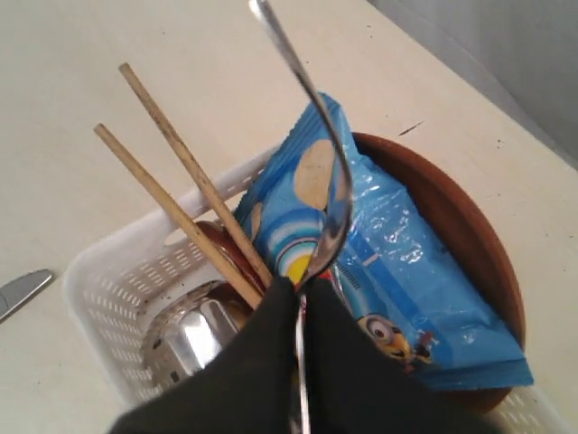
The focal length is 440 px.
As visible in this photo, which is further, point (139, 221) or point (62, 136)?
point (62, 136)

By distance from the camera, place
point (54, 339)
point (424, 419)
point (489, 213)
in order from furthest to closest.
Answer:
point (489, 213)
point (54, 339)
point (424, 419)

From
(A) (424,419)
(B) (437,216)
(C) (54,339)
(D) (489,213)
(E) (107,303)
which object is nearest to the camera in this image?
(A) (424,419)

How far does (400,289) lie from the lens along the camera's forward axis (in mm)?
173

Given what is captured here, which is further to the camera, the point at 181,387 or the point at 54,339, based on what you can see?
the point at 54,339

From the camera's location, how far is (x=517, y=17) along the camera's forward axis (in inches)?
23.45

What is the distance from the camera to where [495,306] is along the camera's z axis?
0.173 metres

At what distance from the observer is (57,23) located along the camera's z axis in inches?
13.26

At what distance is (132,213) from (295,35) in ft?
0.624

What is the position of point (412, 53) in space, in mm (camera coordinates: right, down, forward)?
(102, -119, 367)

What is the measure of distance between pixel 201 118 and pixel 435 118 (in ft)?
0.585

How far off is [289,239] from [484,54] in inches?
23.36

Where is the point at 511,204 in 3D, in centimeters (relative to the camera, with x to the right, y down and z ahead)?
(16.3, 0.4, 32.7)

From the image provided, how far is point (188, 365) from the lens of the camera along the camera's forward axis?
0.208 m

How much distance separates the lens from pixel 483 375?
17.1cm

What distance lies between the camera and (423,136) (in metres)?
0.339

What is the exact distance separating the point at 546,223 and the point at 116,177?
0.304 metres

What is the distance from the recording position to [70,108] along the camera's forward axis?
0.313 metres

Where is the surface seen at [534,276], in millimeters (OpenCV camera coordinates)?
(169, 53, 309)

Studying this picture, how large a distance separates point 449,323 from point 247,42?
26.5 cm

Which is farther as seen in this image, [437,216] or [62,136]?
[62,136]

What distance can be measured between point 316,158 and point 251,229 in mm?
64

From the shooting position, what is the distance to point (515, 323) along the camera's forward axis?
0.170 m
